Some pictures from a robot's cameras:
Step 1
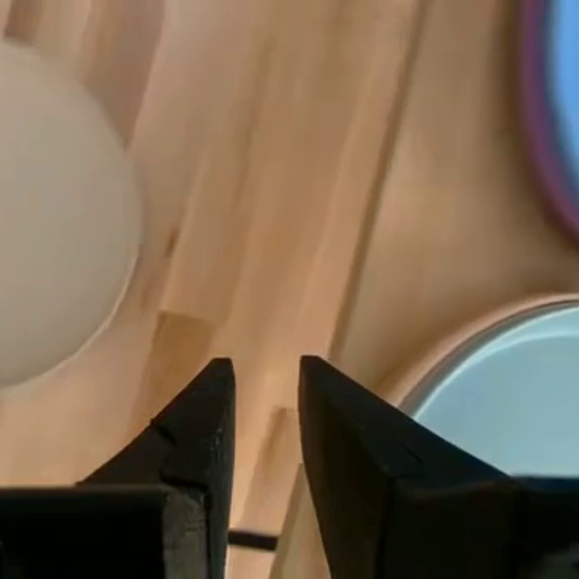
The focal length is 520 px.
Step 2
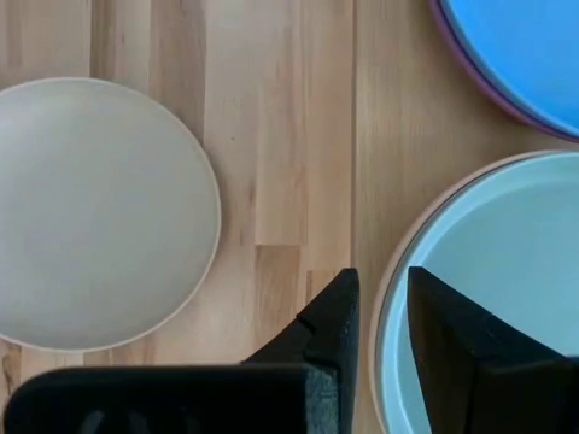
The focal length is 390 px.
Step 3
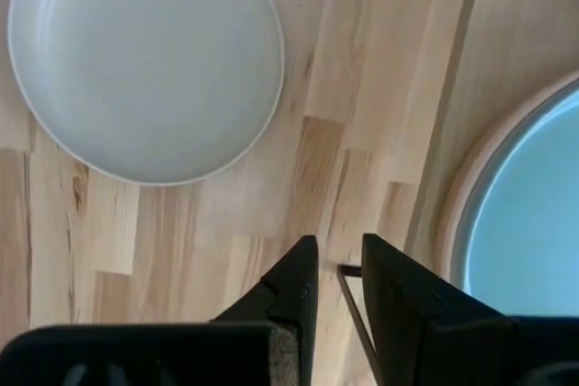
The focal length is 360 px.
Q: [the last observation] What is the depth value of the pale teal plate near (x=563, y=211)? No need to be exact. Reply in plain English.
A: Maybe 181 mm.
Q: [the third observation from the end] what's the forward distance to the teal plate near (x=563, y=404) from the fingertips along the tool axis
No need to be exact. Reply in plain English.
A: Around 77 mm forward.
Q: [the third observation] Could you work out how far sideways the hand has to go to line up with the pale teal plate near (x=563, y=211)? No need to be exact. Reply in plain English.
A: 121 mm right or so.
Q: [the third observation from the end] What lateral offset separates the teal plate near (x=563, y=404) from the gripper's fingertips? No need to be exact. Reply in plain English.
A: It's 122 mm right.
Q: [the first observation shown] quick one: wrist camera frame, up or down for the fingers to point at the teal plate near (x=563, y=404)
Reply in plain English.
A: Camera frame says down.
